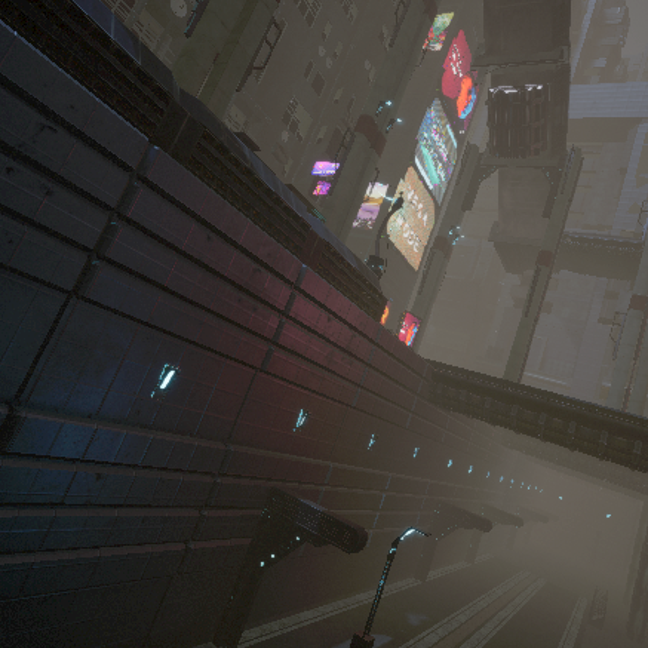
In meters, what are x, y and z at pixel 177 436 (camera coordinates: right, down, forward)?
(-3.76, 2.93, 12.87)

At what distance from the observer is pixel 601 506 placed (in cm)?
6706

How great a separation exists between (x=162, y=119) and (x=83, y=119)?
2118 millimetres

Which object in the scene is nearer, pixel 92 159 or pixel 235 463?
pixel 92 159

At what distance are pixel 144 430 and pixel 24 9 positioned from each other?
883cm

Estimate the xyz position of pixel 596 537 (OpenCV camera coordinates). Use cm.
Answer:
(3892, 3034, 6496)

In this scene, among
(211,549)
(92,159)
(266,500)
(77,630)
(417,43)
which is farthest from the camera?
(417,43)

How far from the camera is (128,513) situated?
1205cm

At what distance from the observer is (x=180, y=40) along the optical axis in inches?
893

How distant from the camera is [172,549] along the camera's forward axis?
43.9ft

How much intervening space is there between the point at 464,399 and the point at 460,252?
148ft

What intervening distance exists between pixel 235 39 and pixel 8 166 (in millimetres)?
11266

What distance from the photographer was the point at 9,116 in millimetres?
8406

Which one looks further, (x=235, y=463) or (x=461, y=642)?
(x=461, y=642)

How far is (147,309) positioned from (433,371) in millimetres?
17436

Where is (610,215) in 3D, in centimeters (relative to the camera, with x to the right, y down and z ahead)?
(3214, -1212, 5012)

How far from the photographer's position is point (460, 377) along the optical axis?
24.3m

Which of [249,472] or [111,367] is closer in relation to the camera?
[111,367]

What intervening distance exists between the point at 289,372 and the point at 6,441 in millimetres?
7894

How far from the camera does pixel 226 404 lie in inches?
555

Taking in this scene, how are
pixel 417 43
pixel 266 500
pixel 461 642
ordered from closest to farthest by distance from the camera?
pixel 266 500
pixel 461 642
pixel 417 43

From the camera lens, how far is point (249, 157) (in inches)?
541

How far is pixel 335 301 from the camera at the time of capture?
1698 centimetres
